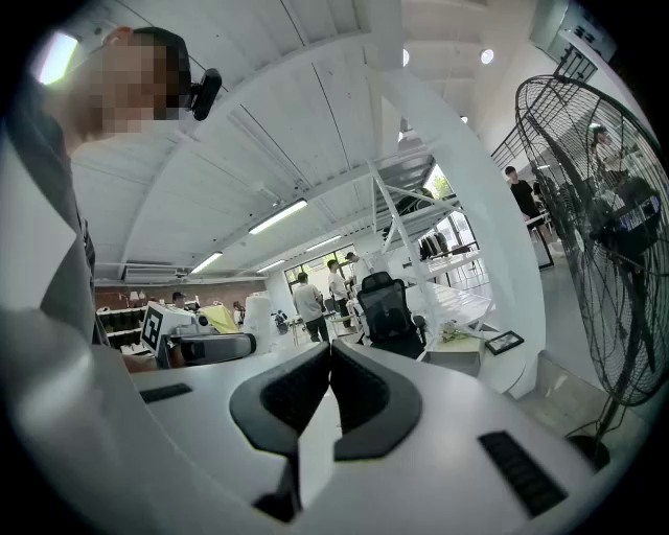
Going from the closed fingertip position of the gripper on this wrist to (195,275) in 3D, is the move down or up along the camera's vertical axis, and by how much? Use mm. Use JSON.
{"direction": "down", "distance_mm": 293}

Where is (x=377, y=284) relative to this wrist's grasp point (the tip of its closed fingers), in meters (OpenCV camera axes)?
(0.471, 0.173, 1.538)

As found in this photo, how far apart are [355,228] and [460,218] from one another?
4.332 metres

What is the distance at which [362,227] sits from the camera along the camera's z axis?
4.810m

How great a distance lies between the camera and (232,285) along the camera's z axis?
4622mm

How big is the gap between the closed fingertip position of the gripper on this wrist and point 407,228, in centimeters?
153.2

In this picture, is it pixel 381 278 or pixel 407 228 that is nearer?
pixel 407 228

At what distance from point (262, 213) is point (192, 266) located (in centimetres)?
269.3

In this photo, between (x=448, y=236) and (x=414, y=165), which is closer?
(x=414, y=165)

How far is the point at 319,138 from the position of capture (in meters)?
1.698

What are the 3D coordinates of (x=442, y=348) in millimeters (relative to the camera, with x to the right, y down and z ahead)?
(487, 382, 578)

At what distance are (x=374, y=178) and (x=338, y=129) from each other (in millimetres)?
1234

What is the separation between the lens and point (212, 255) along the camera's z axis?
9.585ft

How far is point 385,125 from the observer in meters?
1.420

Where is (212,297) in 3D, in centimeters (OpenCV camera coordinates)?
(-370.7, 102.6, 406.1)

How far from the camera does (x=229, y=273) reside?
4.569 m

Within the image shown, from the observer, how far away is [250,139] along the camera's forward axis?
1378 millimetres

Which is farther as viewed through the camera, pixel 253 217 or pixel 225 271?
pixel 225 271

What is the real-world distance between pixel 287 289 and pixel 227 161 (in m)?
3.959

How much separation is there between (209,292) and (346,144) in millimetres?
5177

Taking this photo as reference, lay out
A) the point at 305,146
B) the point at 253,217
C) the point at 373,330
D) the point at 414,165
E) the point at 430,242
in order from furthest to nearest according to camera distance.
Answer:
the point at 430,242 > the point at 253,217 > the point at 305,146 > the point at 373,330 > the point at 414,165

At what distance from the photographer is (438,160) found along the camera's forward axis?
33.47 inches

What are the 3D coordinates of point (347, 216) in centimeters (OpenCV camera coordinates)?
(37.4, -134.0, 439.2)

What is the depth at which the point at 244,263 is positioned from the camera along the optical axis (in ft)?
15.858

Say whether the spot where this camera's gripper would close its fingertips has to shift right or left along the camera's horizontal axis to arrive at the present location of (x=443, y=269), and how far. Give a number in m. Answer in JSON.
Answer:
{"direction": "right", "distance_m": 0.722}

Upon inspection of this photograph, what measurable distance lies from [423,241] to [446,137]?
5205mm

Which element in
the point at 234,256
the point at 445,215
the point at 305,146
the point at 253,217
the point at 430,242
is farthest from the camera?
the point at 430,242
